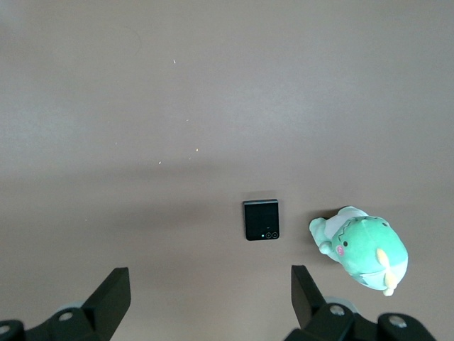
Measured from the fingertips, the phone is 41 centimetres away.
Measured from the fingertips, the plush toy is 32 centimetres away.
